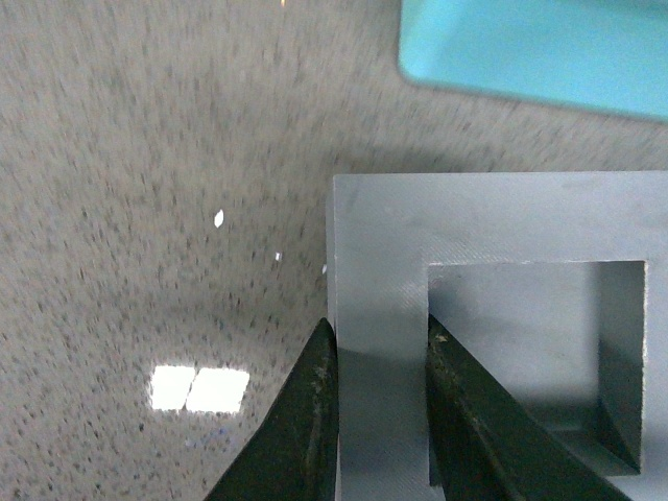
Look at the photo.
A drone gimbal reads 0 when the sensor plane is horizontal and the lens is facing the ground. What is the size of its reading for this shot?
10 degrees
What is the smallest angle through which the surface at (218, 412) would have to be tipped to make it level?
0 degrees
